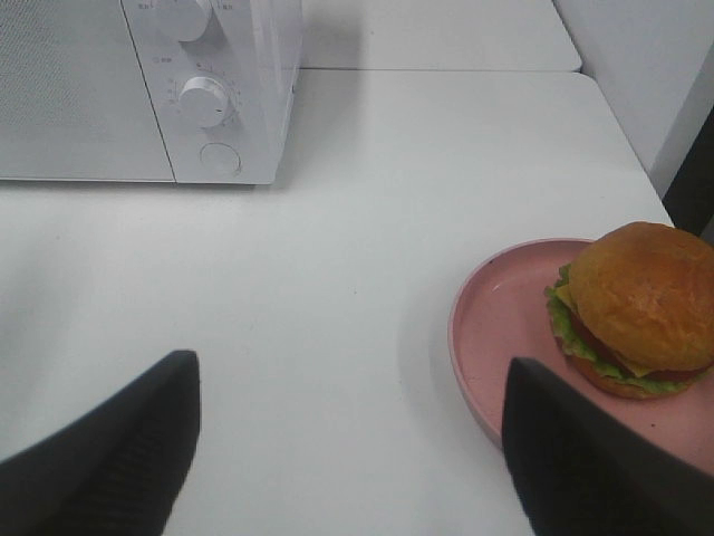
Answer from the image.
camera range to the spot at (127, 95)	17.1 inches
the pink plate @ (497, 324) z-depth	16.2 inches
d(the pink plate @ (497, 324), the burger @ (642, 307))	4.2 inches
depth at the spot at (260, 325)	16.4 inches
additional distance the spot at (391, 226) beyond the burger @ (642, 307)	6.3 inches
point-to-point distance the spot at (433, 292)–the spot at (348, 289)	2.6 inches
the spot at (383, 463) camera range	13.6 inches
